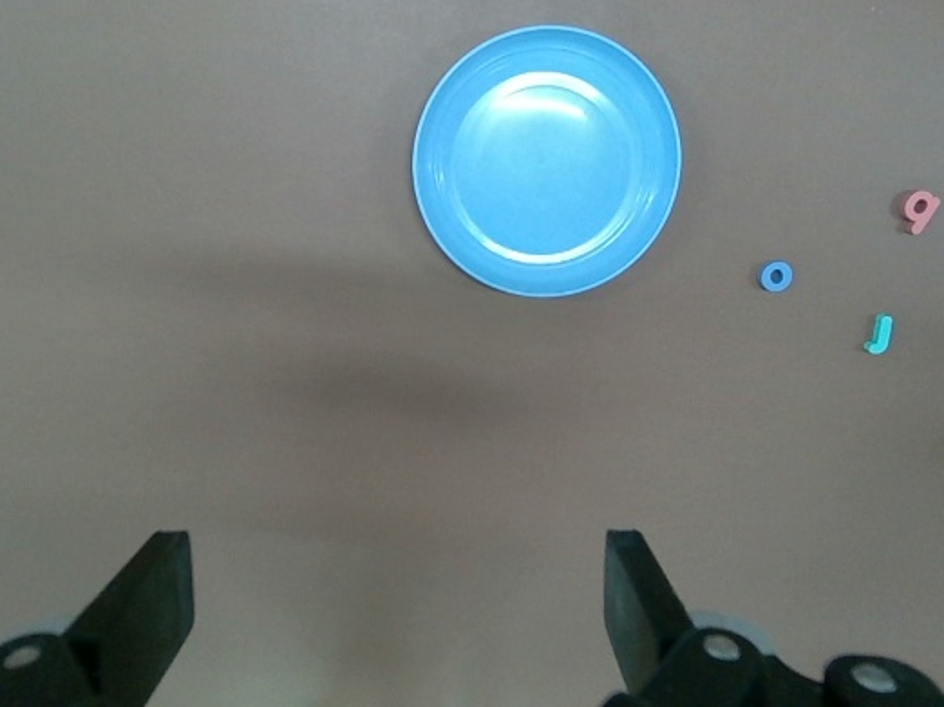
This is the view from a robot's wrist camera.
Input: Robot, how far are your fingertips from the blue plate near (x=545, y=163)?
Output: 40.4 cm
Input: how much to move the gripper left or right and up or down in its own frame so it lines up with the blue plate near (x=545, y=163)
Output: right by 8.5 cm, up by 11.8 cm
